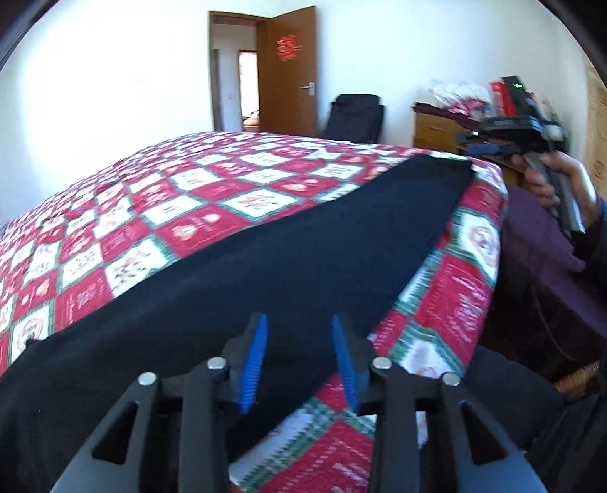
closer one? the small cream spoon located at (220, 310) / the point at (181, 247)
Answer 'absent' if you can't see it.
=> absent
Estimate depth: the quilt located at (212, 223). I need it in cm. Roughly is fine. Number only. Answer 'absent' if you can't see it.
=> 27
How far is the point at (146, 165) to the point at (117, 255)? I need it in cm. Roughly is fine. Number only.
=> 59
